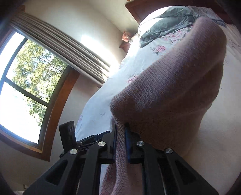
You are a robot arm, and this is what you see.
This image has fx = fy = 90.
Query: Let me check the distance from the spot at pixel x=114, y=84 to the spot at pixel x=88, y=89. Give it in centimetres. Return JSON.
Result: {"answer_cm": 69.1}
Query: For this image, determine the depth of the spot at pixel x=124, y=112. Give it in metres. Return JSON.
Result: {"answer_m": 0.110}
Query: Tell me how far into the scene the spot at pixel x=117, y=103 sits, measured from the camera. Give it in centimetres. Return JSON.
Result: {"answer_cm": 11.1}
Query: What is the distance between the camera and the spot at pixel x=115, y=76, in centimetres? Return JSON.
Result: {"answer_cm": 79.2}
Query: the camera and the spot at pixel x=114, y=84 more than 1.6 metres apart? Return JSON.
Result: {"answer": false}
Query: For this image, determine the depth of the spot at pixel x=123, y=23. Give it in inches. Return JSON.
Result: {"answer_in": 51.8}
